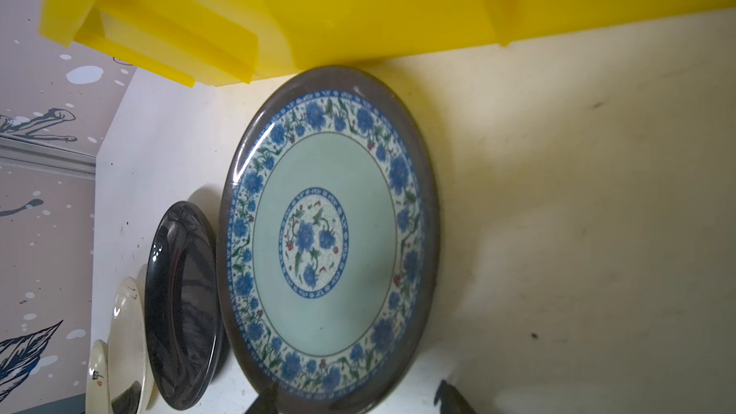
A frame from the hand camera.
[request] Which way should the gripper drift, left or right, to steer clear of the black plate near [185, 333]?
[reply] Right
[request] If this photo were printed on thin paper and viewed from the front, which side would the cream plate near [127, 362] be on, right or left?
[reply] Left
